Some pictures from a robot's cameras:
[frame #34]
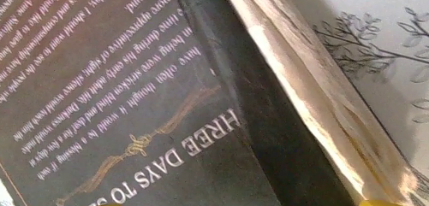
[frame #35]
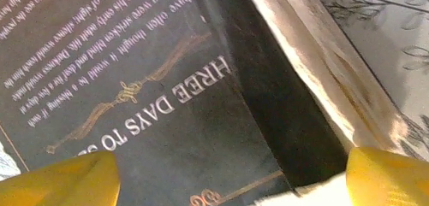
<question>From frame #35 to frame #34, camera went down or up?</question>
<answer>up</answer>
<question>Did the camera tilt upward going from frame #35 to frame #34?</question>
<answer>yes</answer>
